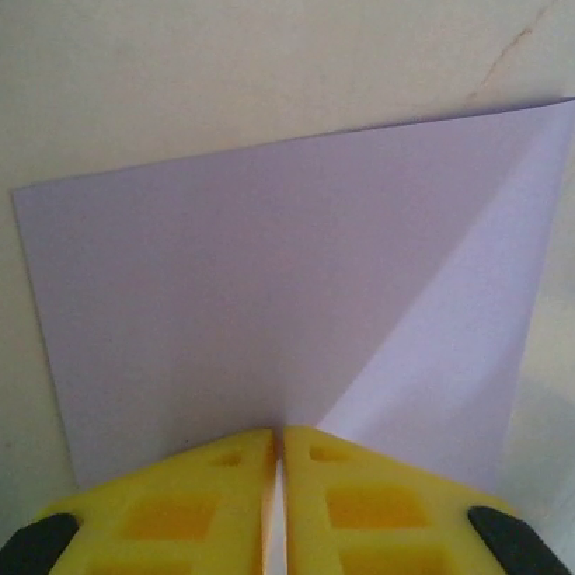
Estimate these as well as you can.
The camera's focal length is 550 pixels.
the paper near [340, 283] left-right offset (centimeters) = right: 1.1
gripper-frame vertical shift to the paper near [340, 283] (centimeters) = up: 2.9
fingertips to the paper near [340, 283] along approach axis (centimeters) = 0.7
